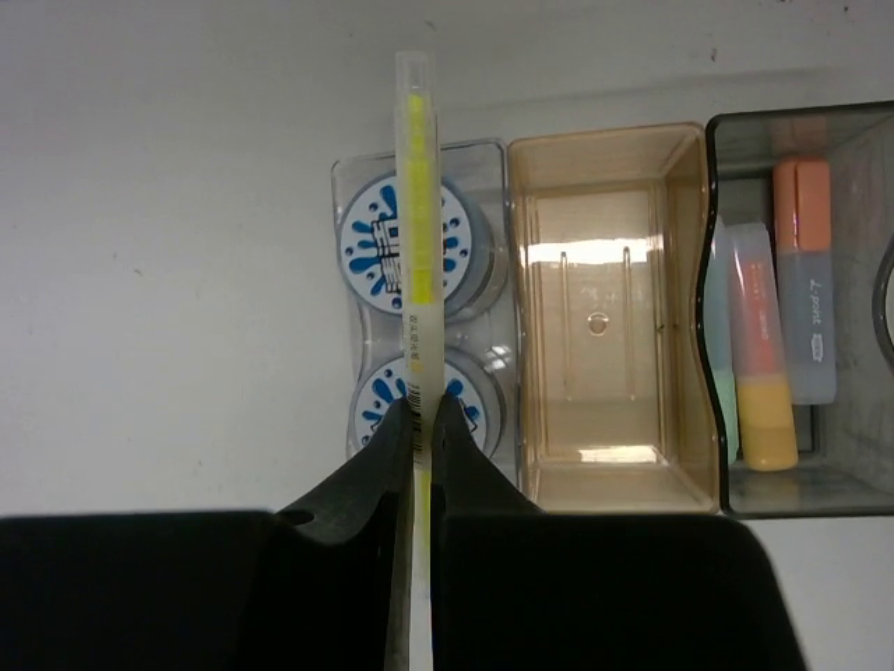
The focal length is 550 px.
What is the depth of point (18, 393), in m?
0.358
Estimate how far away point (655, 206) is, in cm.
28.4
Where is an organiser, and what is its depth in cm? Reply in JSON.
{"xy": [843, 475], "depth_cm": 25.2}
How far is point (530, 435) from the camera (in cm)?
28.3
